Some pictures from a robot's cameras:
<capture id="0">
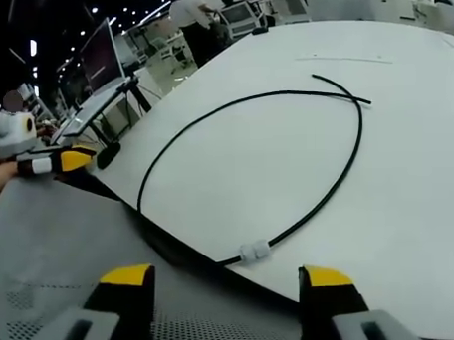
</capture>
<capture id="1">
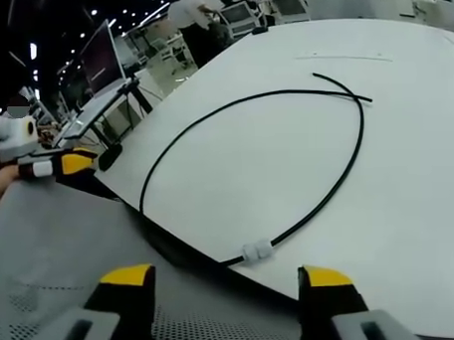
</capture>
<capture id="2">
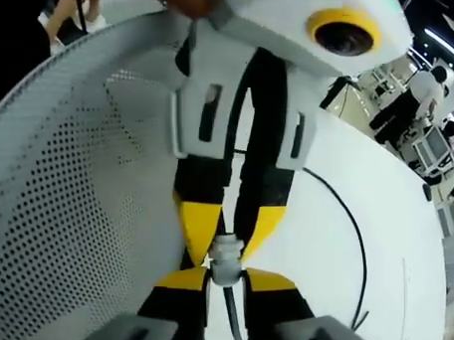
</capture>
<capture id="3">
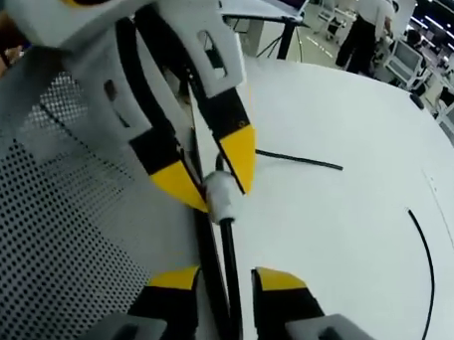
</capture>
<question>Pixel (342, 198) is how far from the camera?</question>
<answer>30.4 cm.</answer>
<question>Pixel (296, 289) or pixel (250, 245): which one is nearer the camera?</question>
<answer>Pixel (296, 289) is closer to the camera.</answer>
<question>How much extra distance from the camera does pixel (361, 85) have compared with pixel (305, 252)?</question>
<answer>The gap is 34.4 cm.</answer>
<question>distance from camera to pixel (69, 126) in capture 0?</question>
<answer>Roughly 65.0 cm from the viewpoint.</answer>
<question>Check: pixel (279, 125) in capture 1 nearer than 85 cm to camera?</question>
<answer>yes</answer>
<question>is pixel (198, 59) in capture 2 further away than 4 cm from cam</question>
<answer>yes</answer>
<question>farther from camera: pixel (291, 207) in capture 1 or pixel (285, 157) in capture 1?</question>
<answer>I think pixel (285, 157) in capture 1.</answer>
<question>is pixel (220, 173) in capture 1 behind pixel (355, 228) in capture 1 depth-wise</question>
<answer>yes</answer>
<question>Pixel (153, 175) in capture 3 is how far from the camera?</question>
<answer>It's 11.2 cm away.</answer>
